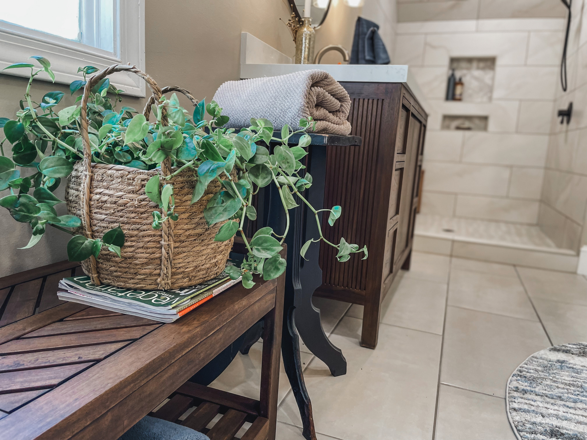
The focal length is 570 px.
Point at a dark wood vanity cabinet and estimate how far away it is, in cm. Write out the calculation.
Pixel: (372, 197)
Edge pixels: (361, 342), (389, 84)
Size in pixels = sqrt((389 - 361)^2 + (342 - 84)^2) = 260 px
Physical size: about 76.7 cm
Distance from the camera = focal length * physical size / size in pixels = 570 * 76.7 / 260 = 168.2 cm
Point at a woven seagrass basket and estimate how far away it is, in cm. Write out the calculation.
Pixel: (134, 216)
Edge pixels: (84, 89), (181, 286)
Size in pixels = sqrt((181 - 84)^2 + (286 - 89)^2) = 220 px
Physical size: about 34.3 cm
Distance from the camera = focal length * physical size / size in pixels = 570 * 34.3 / 220 = 88.9 cm
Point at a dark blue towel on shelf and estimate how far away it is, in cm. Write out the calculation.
Pixel: (368, 44)
Edge pixels: (361, 17), (373, 63)
Size in pixels = sqrt((373 - 361)^2 + (63 - 17)^2) = 48 px
Physical size: about 19.1 cm
Distance from the camera = focal length * physical size / size in pixels = 570 * 19.1 / 48 = 226.8 cm
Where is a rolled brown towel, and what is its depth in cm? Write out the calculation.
Pixel: (288, 101)
Edge pixels: (214, 97), (349, 104)
Size in pixels = sqrt((349 - 214)^2 + (104 - 97)^2) = 135 px
Physical size: about 29.3 cm
Distance from the camera = focal length * physical size / size in pixels = 570 * 29.3 / 135 = 123.7 cm
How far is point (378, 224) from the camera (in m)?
1.652
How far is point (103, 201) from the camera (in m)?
0.877
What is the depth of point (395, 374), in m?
1.576
